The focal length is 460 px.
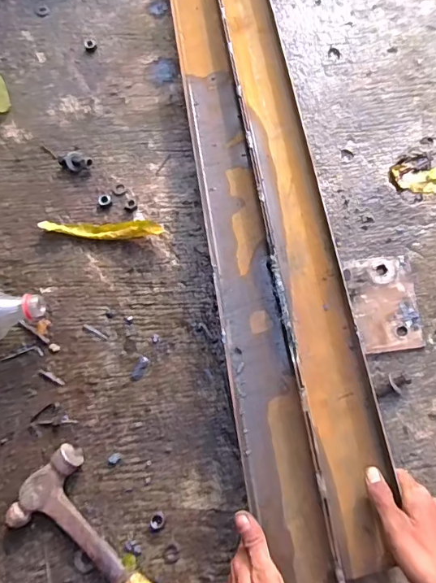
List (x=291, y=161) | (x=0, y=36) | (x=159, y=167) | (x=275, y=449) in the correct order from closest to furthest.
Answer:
(x=275, y=449) < (x=291, y=161) < (x=159, y=167) < (x=0, y=36)

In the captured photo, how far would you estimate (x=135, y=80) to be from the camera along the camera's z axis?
0.73 meters

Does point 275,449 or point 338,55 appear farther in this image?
point 338,55

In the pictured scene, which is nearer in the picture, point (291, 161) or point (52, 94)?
point (291, 161)

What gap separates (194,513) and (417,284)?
0.39m

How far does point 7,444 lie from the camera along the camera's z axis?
61.4cm

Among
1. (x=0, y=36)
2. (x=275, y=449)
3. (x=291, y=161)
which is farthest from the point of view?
(x=0, y=36)

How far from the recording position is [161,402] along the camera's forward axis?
1.969ft

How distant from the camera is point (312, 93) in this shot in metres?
0.68

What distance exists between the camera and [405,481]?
469mm

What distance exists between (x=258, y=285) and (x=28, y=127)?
0.44m

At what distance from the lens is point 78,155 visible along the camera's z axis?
69.0 cm

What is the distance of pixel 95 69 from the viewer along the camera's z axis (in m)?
0.74

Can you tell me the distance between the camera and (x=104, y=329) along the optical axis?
63.5 cm

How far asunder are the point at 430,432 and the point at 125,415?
373 millimetres

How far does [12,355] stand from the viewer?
638mm

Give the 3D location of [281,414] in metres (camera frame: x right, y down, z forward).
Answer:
(0.075, 0.134, 0.533)

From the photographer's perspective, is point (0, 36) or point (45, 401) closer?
point (45, 401)

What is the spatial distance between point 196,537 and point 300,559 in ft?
0.41

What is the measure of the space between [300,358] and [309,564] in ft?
0.67

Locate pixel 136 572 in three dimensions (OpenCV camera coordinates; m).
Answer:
(-0.081, 0.297, 0.550)

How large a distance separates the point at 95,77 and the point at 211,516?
647 millimetres

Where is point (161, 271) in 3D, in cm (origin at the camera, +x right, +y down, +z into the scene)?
(-7.1, -3.2, 64.6)
